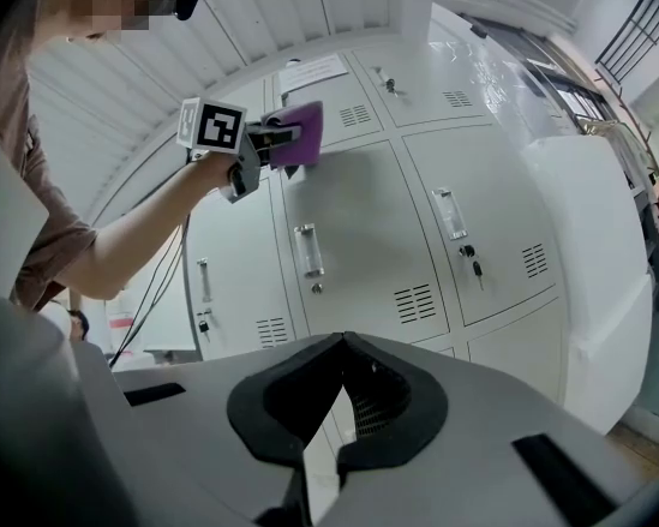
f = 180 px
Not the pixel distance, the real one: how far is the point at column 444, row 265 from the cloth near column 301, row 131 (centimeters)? It's about 35.9 cm.
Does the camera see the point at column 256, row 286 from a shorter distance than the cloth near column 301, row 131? No.
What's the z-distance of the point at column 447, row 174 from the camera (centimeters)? Somewhere near 30.2 cm.
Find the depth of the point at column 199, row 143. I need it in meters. Approximately 0.170 m.
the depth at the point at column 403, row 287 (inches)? I'd estimate 12.3 in.
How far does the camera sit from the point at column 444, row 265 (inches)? The point at column 444, row 265 sits about 11.7 in away.
